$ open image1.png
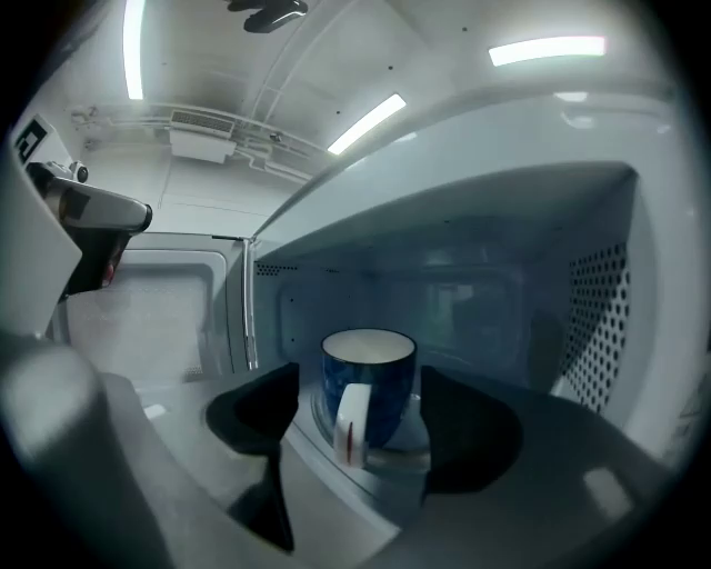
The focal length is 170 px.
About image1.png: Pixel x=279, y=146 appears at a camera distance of 2.19 m.
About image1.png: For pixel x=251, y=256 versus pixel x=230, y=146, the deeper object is pixel x=230, y=146.
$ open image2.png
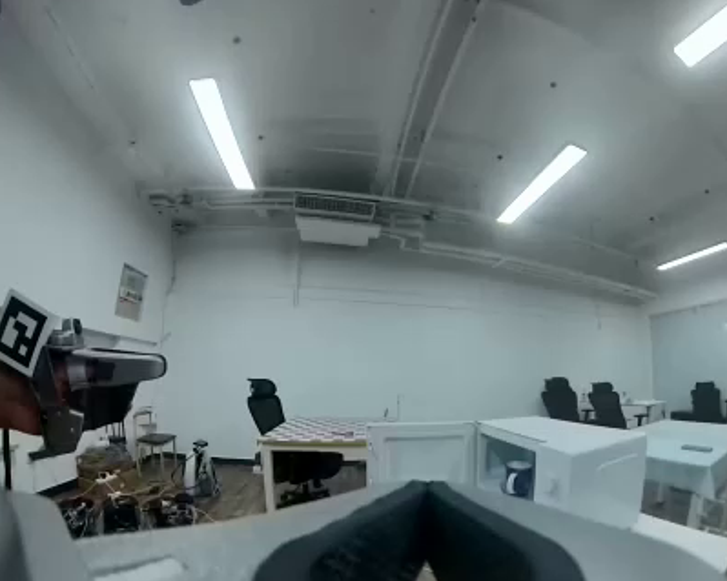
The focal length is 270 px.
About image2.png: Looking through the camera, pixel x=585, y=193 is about 3.23 m away.
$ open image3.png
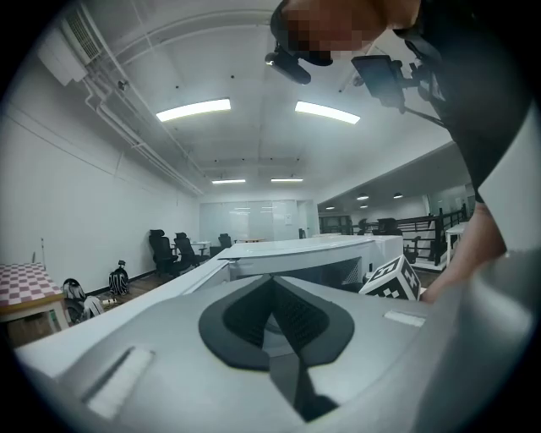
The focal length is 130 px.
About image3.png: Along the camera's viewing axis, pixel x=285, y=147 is 4.22 m out.
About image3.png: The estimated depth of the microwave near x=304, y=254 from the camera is 0.25 m.
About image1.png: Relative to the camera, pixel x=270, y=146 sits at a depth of 2.08 m.
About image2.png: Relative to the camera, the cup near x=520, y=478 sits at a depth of 0.59 m.
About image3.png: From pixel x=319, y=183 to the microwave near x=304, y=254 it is 6.38 m.
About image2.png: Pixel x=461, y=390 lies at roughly 3.53 m from the camera.
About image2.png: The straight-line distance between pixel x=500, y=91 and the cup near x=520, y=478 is 3.11 m.
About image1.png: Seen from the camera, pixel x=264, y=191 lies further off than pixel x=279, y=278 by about 2.43 m.
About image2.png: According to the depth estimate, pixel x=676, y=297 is 3.26 m from the camera.
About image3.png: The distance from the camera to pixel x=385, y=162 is 2.37 m.
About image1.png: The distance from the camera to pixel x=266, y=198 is 2.69 m.
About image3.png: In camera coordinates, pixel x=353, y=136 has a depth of 3.16 m.
